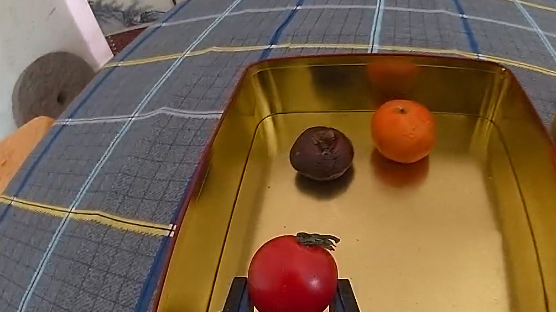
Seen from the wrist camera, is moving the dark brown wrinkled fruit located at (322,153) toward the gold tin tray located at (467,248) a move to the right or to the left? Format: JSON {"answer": "right"}
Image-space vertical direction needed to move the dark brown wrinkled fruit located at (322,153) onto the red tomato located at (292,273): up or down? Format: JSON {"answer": "down"}
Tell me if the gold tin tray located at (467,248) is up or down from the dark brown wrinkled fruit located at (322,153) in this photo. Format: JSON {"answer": "down"}
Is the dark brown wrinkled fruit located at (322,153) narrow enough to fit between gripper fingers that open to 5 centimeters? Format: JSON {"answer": true}
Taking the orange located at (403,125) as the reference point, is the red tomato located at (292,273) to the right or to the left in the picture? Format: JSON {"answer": "left"}
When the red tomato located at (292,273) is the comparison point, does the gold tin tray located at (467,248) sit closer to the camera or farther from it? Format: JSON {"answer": "farther"}
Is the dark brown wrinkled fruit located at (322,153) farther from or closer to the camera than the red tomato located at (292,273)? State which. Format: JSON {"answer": "farther"}
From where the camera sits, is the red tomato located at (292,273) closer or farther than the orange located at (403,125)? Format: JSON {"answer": "closer"}
